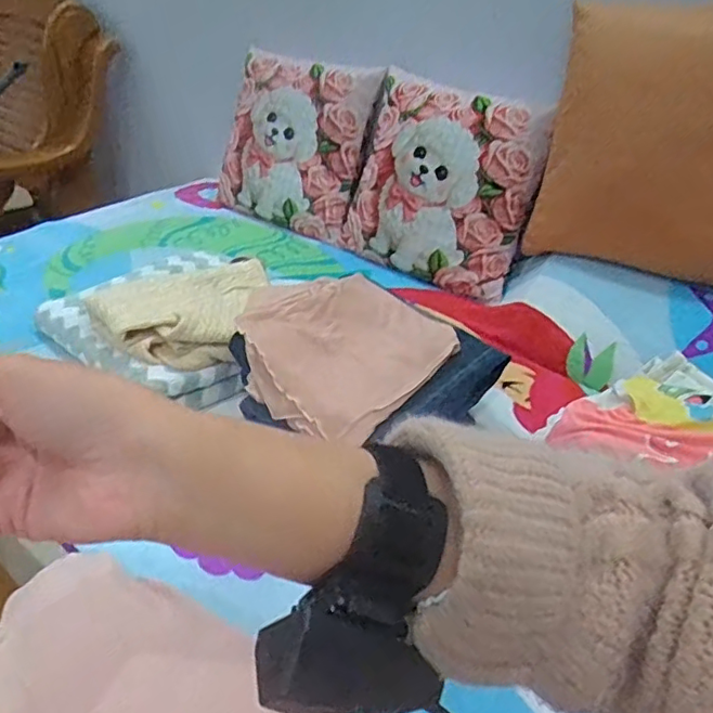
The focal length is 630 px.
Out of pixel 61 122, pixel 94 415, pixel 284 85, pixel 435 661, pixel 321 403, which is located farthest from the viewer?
pixel 61 122

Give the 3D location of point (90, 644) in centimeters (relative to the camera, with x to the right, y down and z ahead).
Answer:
(-23.7, 25.6, 56.1)

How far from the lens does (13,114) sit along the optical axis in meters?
1.848

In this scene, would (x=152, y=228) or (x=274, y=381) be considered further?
(x=152, y=228)

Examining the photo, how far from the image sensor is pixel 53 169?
1.702 metres

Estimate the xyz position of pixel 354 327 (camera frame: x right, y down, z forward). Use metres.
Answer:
(-0.002, -0.036, 0.787)

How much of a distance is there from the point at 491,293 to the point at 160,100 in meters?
1.204

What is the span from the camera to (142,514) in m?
0.222

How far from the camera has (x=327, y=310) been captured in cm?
79.3

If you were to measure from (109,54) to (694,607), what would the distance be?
1.777 m

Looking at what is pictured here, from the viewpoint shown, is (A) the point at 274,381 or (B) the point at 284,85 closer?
(A) the point at 274,381

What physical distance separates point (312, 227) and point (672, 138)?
2.223ft

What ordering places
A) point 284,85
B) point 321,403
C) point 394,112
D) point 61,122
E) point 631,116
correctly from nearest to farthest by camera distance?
point 321,403, point 631,116, point 394,112, point 284,85, point 61,122

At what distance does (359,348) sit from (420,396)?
9.4 cm

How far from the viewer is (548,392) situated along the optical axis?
90.7cm

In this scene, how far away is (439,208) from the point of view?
42.32 inches

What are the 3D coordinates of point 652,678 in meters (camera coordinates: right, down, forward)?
(0.116, 0.126, 0.246)

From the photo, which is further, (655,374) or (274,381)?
(655,374)

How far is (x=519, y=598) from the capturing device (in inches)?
8.84

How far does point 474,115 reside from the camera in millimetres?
1001

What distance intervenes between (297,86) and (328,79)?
0.076 metres

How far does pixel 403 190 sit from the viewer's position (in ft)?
3.636

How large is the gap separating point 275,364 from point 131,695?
0.364 m
